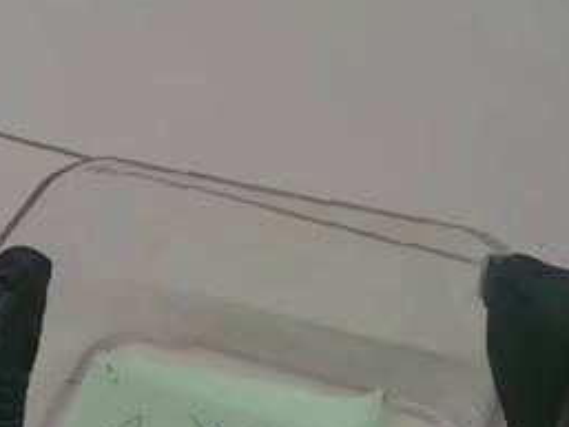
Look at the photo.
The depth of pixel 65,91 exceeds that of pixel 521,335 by 10.5 inches.
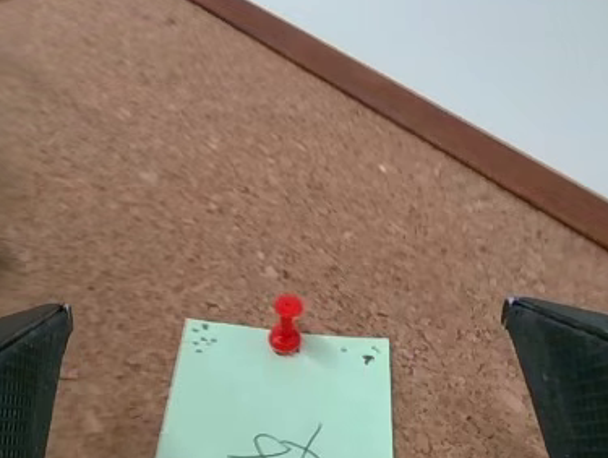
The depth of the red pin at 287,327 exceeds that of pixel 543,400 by 2.2 inches.
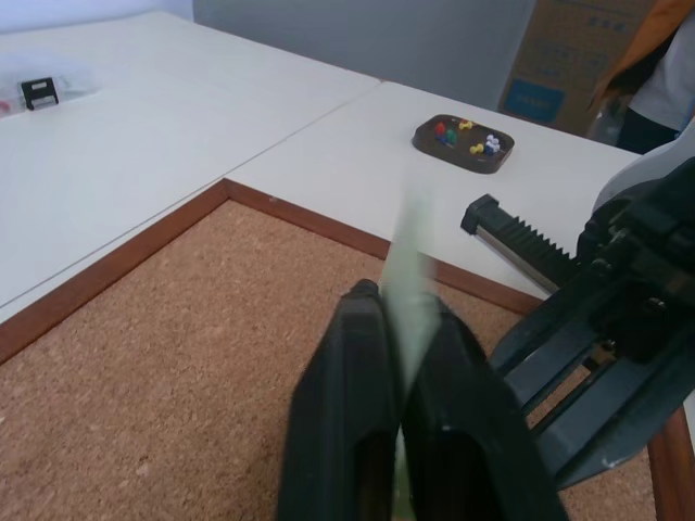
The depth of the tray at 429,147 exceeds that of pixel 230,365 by 7.9 inches.
